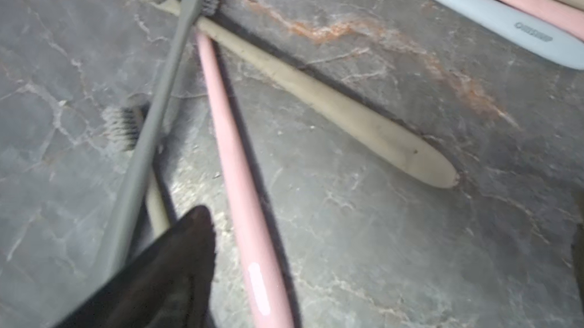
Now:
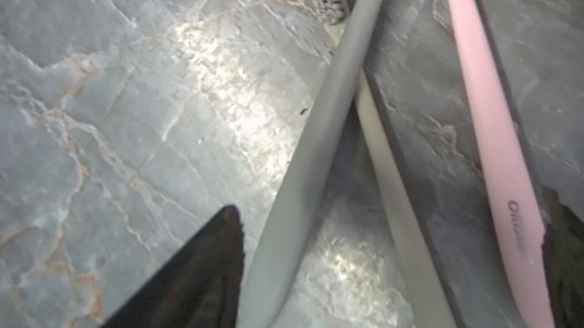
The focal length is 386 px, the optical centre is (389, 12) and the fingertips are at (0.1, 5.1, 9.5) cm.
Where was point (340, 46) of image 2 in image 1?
[131, 165]
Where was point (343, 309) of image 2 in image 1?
out of view
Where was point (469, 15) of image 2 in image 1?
[226, 129]
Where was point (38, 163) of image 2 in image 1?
out of view
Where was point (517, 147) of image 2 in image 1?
[261, 224]
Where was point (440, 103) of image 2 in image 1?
[213, 196]
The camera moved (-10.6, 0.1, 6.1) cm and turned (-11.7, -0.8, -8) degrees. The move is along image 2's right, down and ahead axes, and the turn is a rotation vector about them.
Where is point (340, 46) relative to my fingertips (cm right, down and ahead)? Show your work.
Same point in image 1: (131, 165)
Lens distortion: small
With the camera's turn undone = (131, 165) rotated by (11.7, 0.8, 8) degrees = (138, 45)
Disparity in x = 138 - 340 = -202 px
Pixels from centre = 138 - 389 = -251 px
Depth = (focal length * move right - pixels from centre * move ahead) / disparity = (386 * (-10.6) - (-251) * 6.1) / (-202) = (-4091.6 - (-1531.1)) / (-202) = -2560.5 / (-202) = 12.7 cm
Right of the camera = (x - centre x) * depth / focal length = (340 - 389) * 12.7 / 386 = -1.6 cm
Down from the camera = (y - centre y) * depth / focal length = (46 - 12) * 12.7 / 386 = 1.1 cm
Offset = (right, down, depth) - fingertips = (-1.6, 1.1, 12.7) - (0.1, 5.1, 9.5) = (-1.7, -4.0, 3.2) cm
Between the fingers? no
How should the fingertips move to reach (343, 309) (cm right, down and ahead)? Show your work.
Same point in image 1: out of view, so can't triangulate
Estimated depth: about 13.0 cm
Right of the camera: about -1.6 cm
Down from the camera: about 9.4 cm
Offset = (right, down, depth) - fingertips = (-1.6, 9.4, 13.0) - (0.1, 5.1, 9.5) = (-1.7, 4.3, 3.5) cm
Between the fingers? no
